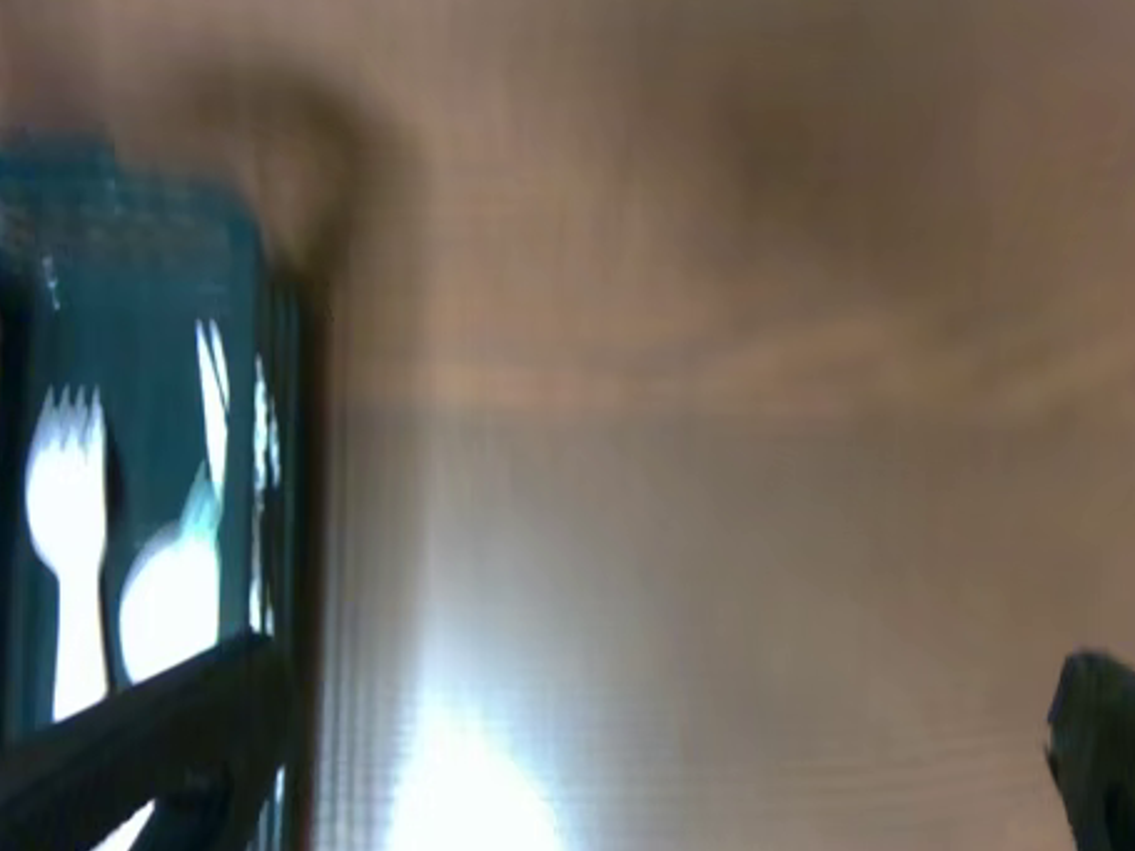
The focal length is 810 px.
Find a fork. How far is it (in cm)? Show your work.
Position in the image: (66, 512)
Opposite edges: (39, 554), (102, 552)
Span in pixels = sqrt((102 - 39)^2 + (554 - 552)^2) = 63 px
Actual span: about 2.2 cm
Depth = focal length * actual span / span in pixels = 810 * 2.2 / 63 = 28.3 cm
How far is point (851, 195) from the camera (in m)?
0.328
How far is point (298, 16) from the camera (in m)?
0.315
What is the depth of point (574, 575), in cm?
31.2
